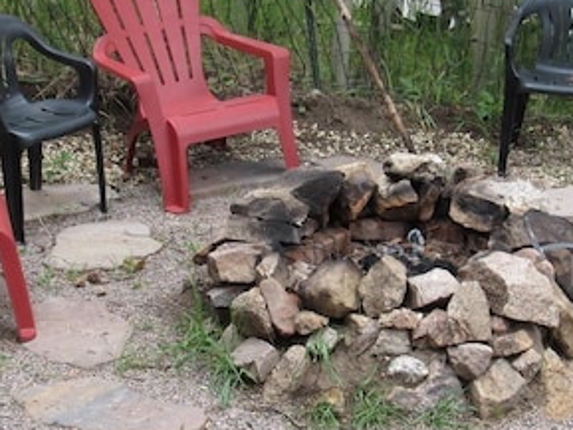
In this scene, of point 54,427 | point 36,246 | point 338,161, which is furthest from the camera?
point 338,161

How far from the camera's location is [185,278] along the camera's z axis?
4.08 metres

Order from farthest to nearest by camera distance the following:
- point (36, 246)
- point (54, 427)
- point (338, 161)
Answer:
1. point (338, 161)
2. point (36, 246)
3. point (54, 427)

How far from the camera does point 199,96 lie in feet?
16.7

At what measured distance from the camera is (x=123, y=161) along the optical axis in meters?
5.12

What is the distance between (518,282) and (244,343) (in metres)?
0.77

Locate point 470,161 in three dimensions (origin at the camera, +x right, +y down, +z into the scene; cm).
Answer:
(78, -23, 542)

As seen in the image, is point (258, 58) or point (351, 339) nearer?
point (351, 339)

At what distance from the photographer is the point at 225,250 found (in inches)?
146

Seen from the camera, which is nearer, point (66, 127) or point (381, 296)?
point (381, 296)

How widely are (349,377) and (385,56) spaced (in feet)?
9.18

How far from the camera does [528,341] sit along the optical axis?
11.4ft

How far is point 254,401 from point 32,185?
1.83 m

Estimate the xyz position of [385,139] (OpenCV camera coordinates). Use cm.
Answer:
(43, -33, 557)

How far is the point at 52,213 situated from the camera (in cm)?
470

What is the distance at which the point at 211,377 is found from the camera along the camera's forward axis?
3.51m

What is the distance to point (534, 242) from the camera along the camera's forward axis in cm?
378

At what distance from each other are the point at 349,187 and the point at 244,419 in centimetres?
91

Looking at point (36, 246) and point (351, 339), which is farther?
point (36, 246)

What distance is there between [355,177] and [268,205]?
1.03 feet

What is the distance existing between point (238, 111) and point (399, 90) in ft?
4.06

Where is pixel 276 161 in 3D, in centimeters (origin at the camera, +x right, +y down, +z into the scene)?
(-4, -22, 527)

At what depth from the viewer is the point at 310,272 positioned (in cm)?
366
